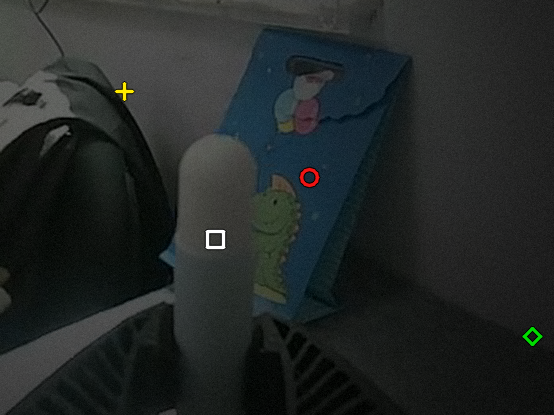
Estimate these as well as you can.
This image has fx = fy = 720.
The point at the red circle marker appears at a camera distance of 65.4cm.
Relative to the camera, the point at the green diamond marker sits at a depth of 59.7cm.
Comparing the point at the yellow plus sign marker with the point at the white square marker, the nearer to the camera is the point at the white square marker.
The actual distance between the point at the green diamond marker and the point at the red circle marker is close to 23.1cm.
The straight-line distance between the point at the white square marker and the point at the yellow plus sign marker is 98.2cm.
